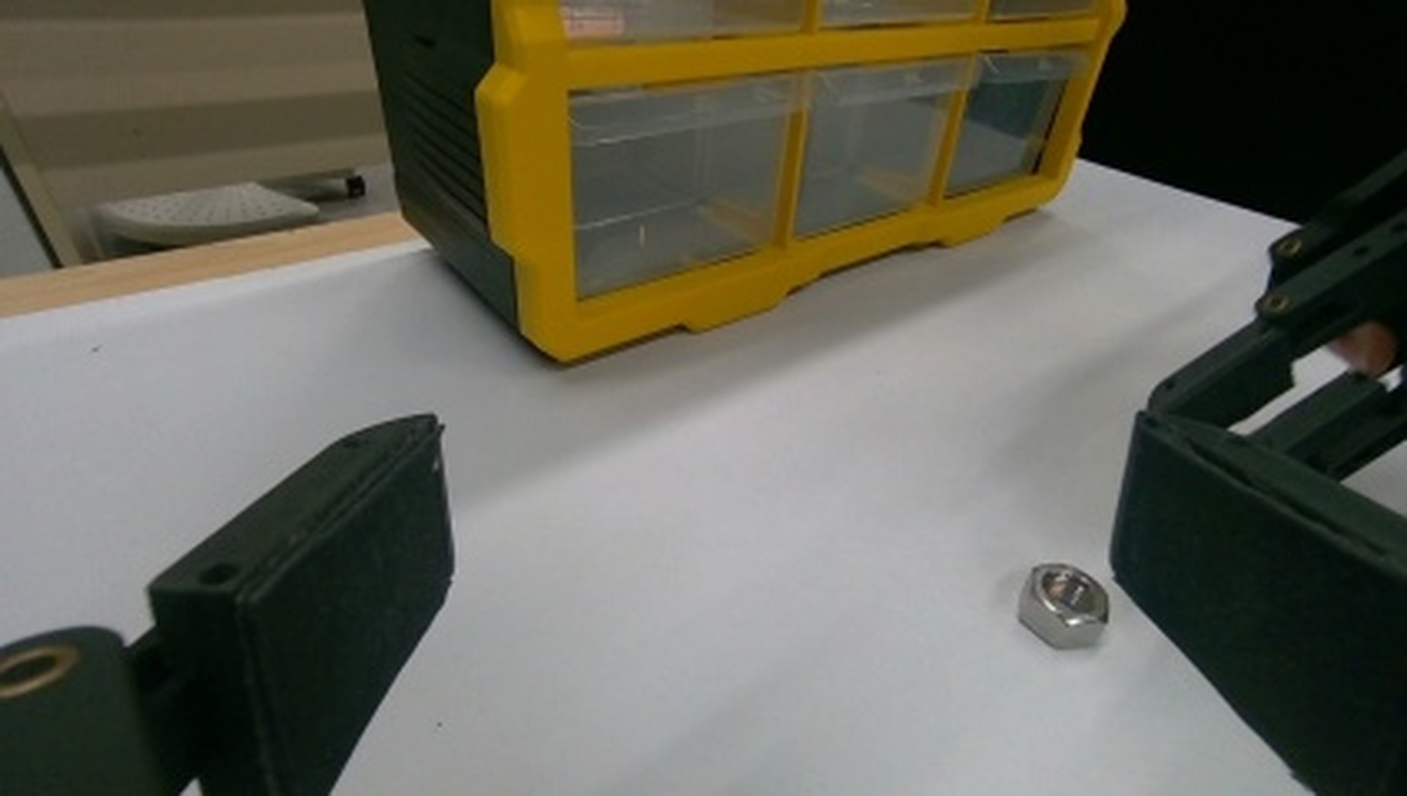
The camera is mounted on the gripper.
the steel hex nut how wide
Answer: about 23 millimeters
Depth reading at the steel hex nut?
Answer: about 197 millimeters
